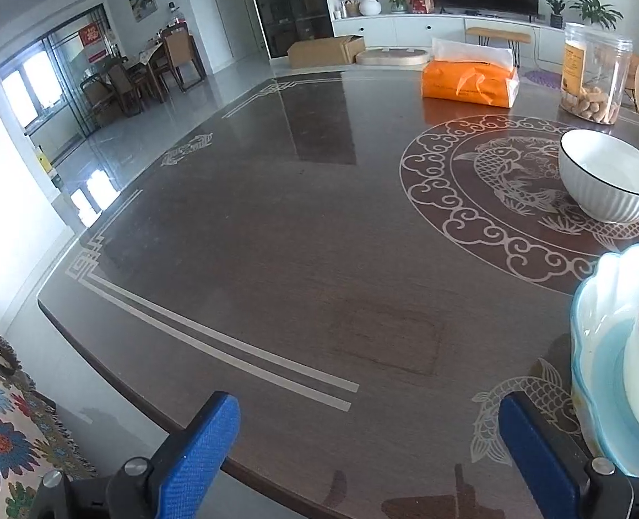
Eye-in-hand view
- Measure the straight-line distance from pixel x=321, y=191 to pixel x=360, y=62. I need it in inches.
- 103.2in
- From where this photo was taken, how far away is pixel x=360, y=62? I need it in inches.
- 96.0in
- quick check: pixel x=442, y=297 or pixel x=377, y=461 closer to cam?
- pixel x=377, y=461
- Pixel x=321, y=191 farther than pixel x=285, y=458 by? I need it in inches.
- 6.8in
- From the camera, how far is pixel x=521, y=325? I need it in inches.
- 7.6in
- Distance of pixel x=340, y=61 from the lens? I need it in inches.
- 98.5in
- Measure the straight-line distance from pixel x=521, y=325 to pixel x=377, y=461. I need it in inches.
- 5.1in
